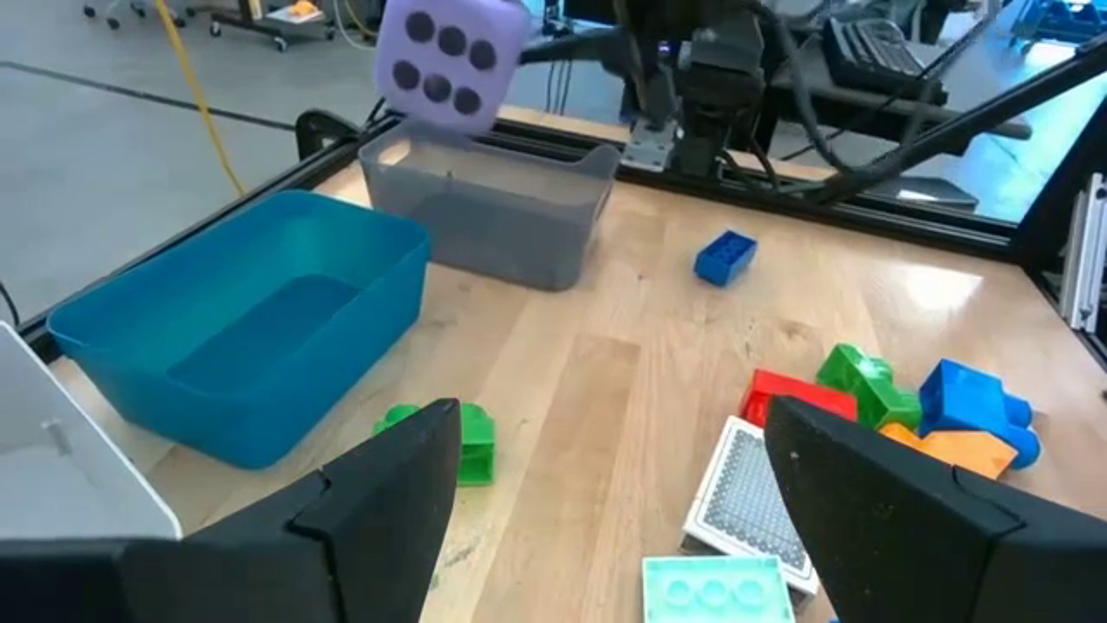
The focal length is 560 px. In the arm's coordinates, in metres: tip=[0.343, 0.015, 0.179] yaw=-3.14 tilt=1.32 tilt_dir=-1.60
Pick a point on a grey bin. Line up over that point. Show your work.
Grey bin: at (493, 206)
Spot straight below the gripper: below the image
Offset right in the image: about -0.048 m
Offset up in the image: about 0.313 m
Image right, in the arm's axes = (cos(yaw), sin(yaw)) = (cos(-3.14), sin(-3.14)) = (-1.000, -0.002)
Image up, in the arm's axes = (-sin(yaw), cos(yaw)) = (0.002, -1.000)
Move = offset right * image right + offset up * image up = -0.048 * (-1.000, -0.002) + 0.313 * (0.002, -1.000) = (0.049, -0.313) m
Target = tip + move = (0.343, 0.015) + (0.049, -0.313) = (0.392, -0.298) m
Distance to move = sqrt(0.049^2 + (-0.313)^2) = 0.317 m
Lined up before moving (within 0.02 m)? 0.317 >= 0.02, so no
